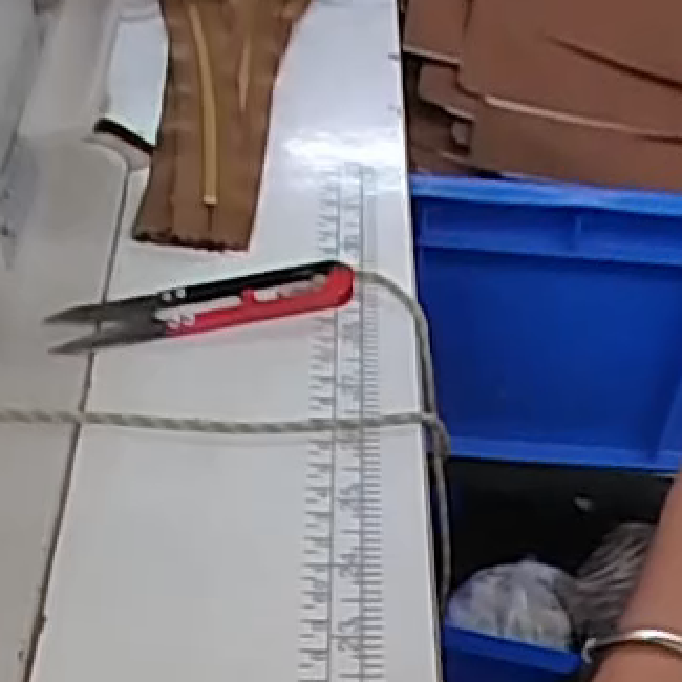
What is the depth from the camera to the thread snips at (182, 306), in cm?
43.1
